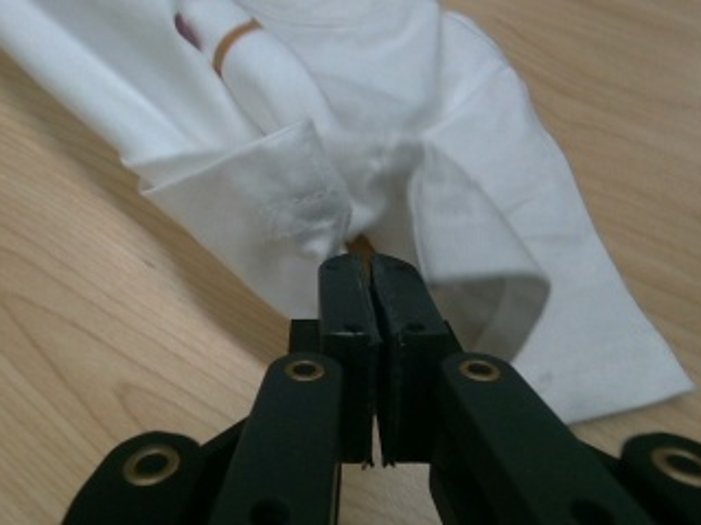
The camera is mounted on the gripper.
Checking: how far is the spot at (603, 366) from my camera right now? approximately 12.8 cm
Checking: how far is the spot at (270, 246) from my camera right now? approximately 12.2 cm
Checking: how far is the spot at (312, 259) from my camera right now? approximately 12.1 cm
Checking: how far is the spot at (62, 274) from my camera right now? approximately 14.3 cm
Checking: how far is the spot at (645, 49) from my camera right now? approximately 22.8 cm
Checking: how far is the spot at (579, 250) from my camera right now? approximately 15.2 cm
